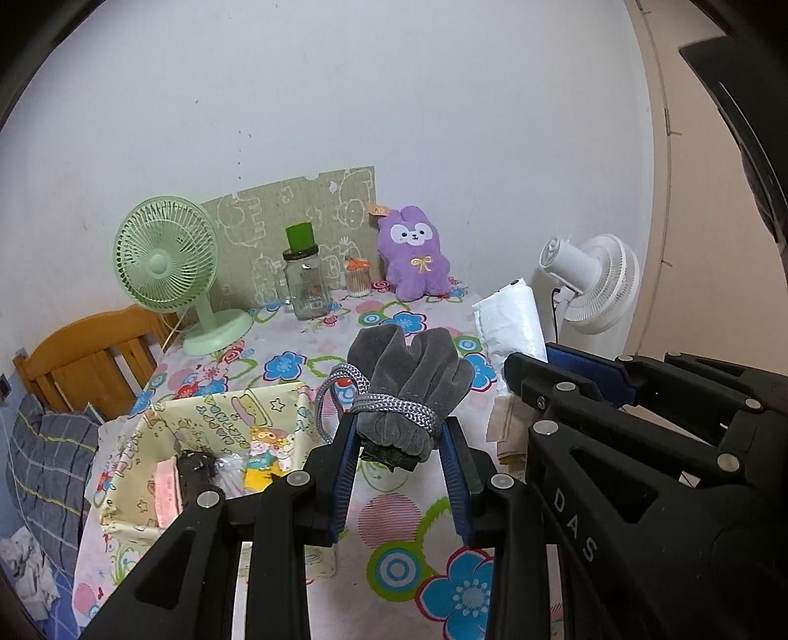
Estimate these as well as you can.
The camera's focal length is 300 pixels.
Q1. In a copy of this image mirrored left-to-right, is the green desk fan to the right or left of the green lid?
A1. right

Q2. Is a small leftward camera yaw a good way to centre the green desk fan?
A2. yes

